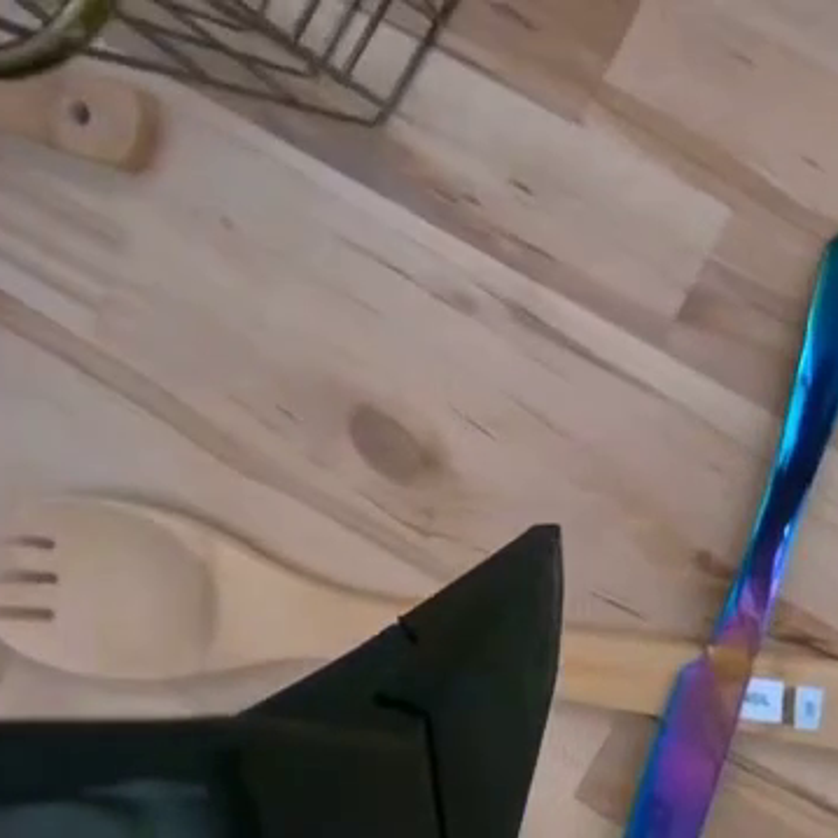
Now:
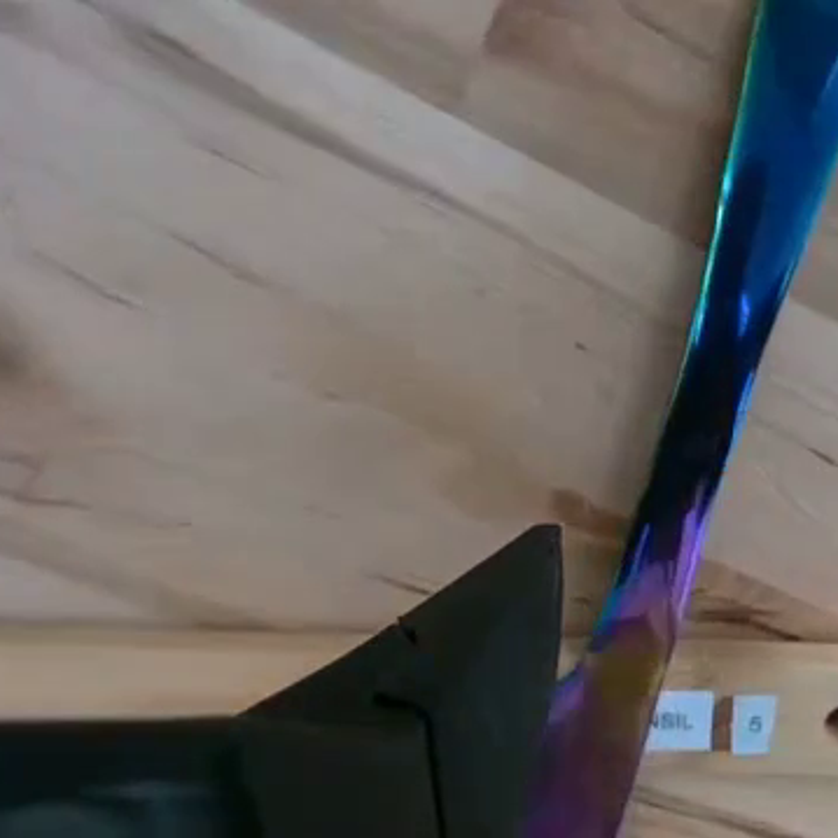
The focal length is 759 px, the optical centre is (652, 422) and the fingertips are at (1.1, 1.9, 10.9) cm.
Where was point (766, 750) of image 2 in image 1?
[817, 727]
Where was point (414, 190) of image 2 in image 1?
[635, 385]
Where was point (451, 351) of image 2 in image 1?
[647, 468]
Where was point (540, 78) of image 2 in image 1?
[704, 333]
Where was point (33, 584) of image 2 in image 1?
[416, 579]
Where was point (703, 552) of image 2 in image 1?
[779, 592]
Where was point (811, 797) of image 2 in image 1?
out of view
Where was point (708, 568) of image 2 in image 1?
[785, 606]
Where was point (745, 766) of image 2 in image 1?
[804, 738]
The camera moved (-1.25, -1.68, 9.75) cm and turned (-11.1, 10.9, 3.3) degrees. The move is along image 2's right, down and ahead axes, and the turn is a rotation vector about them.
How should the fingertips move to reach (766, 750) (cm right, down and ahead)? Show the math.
Match in image 1: (817, 727)
Lens distortion: small
With the camera's turn undone = (817, 727) rotated by (11.1, -10.9, -3.3) degrees = (677, 556)
Shift in y = 556 - 750 = -194 px
Pixels from centre = 556 - 422 = 134 px
Depth = (focal length * move down - pixels from centre * move ahead) / shift = (759 * (-1.68) - 134 * 9.75) / (-194) = (-1275.12 - 1306.5) / (-194) = -2581.62 / (-194) = 13.3 cm
Right of the camera = (x - centre x) * depth / focal length = (766 - 652) * 13.3 / 759 = 2.0 cm
Down from the camera = (y - centre y) * depth / focal length = (750 - 422) * 13.3 / 759 = 5.7 cm
Offset = (right, down, depth) - fingertips = (2.0, 5.7, 13.3) - (1.1, 1.9, 10.9) = (0.9, 3.8, 2.4) cm
If I closed now, would that point be between the fingertips? no
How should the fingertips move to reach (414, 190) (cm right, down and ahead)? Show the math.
Match in image 1: (635, 385)
Lens distortion: small
With the camera's turn undone = (635, 385) rotated by (11.1, -10.9, -3.3) degrees = (478, 237)
Shift in x = 478 - 414 = 64 px
Pixels from centre = 478 - 652 = -174 px
Depth = (focal length * move right - pixels from centre * move ahead) / shift = (759 * (-1.25) - (-174) * 9.75) / 64 = (-948.75 - (-1696.5)) / 64 = 747.75 / 64 = 11.7 cm
Right of the camera = (x - centre x) * depth / focal length = (414 - 652) * 11.7 / 759 = -3.7 cm
Down from the camera = (y - centre y) * depth / focal length = (190 - 422) * 11.7 / 759 = -3.6 cm
Offset = (right, down, depth) - fingertips = (-3.7, -3.6, 11.7) - (1.1, 1.9, 10.9) = (-4.8, -5.5, 0.8) cm
If I closed now, would that point be between the fingertips? no
